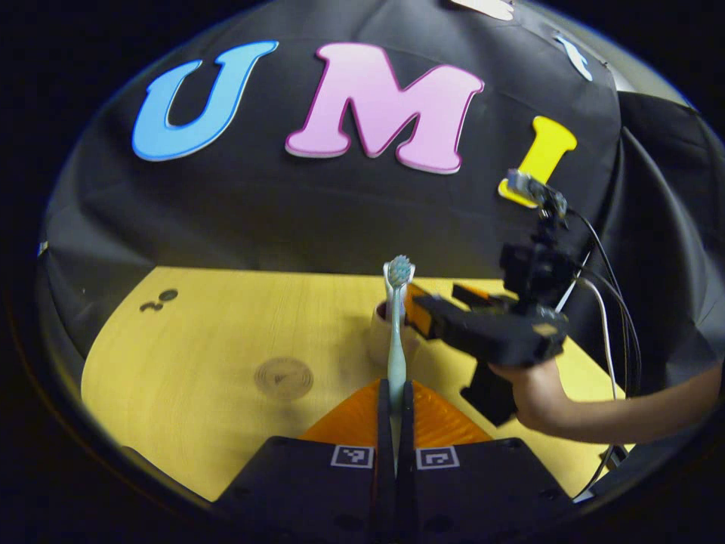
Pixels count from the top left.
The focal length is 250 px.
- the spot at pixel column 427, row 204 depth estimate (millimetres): 501
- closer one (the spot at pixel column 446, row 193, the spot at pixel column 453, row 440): spot at pixel column 453, row 440
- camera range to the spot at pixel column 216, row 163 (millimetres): 360
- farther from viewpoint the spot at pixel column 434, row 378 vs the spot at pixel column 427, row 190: spot at pixel column 427, row 190
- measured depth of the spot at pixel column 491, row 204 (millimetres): 511
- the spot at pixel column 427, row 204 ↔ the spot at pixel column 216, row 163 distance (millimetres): 457
